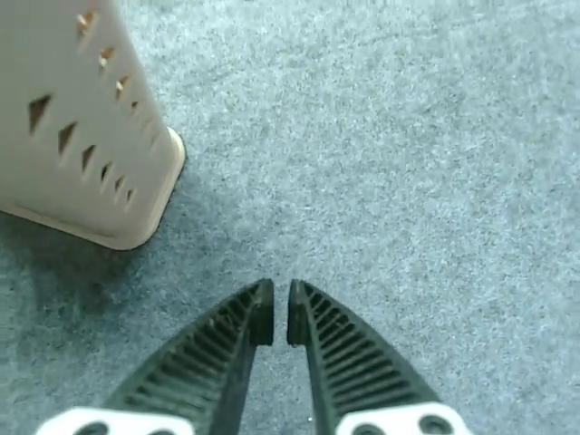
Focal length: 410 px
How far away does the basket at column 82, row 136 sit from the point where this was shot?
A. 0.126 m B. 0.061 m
A
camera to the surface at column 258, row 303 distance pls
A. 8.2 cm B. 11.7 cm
B
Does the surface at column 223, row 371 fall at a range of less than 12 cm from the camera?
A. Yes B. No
A
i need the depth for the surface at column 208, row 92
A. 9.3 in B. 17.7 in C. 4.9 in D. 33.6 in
A
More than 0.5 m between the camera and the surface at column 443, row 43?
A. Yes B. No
B
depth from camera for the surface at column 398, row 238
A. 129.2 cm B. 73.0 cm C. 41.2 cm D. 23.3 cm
D
